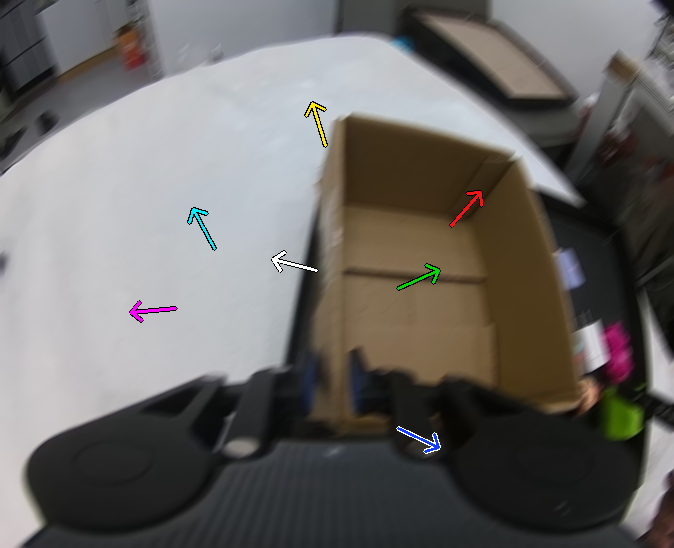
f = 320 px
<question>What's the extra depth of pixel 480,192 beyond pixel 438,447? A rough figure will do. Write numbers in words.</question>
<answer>one hundred eighty-four millimetres</answer>
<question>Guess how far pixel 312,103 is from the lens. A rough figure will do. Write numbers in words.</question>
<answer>three hundred seventy-three millimetres</answer>
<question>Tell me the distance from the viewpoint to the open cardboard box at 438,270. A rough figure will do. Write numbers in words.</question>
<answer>two hundred fifty millimetres</answer>
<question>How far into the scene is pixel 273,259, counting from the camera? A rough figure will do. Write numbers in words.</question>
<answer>two hundred sixty-one millimetres</answer>
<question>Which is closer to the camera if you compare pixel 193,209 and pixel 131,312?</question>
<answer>pixel 131,312</answer>
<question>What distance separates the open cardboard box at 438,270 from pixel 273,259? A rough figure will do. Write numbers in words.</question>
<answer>one hundred thirty-nine millimetres</answer>
